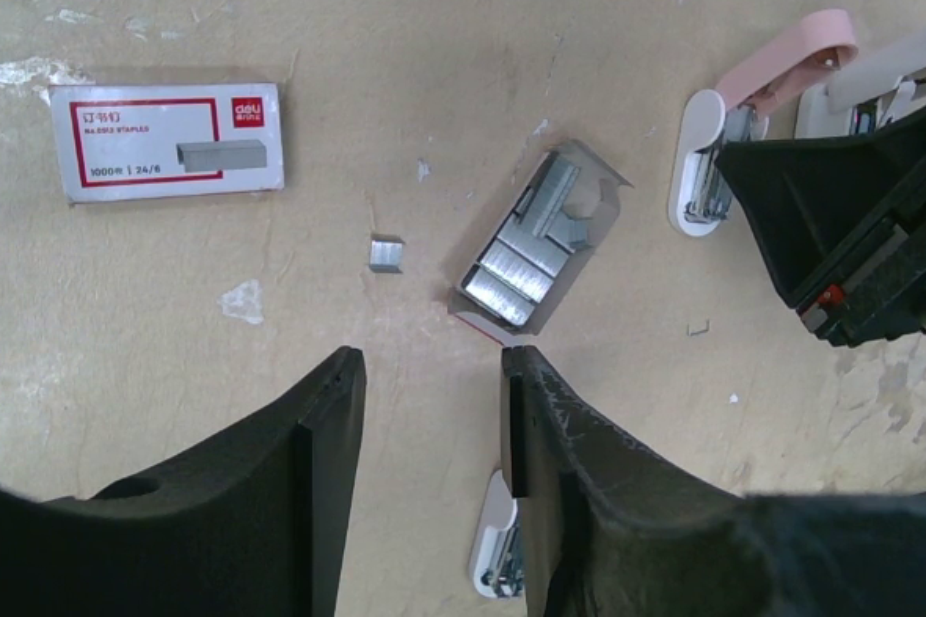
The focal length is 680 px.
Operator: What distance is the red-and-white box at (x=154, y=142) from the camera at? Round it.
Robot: 22 centimetres
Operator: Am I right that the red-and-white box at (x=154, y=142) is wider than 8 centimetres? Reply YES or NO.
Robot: NO
